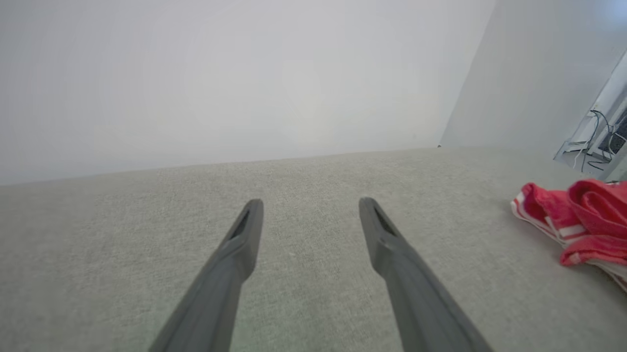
Q: What's the 3D distance point (315, 136) to the counter near (318, 176), in inches? Number only.
A: 10.3
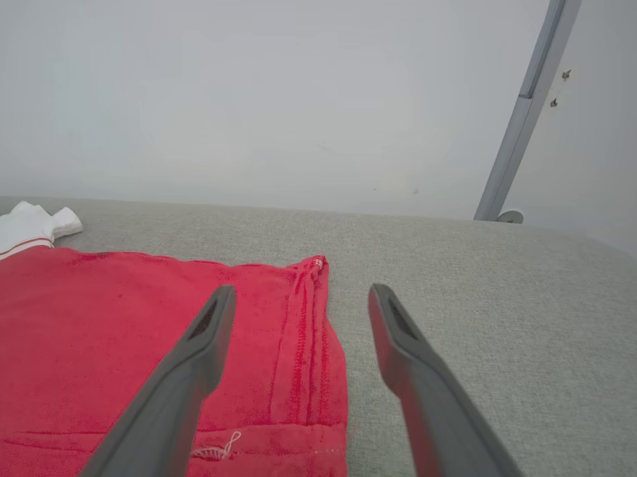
Q: What's the 3D distance point (541, 242) to the hem near (309, 331), in inches? Number only.
A: 10.7
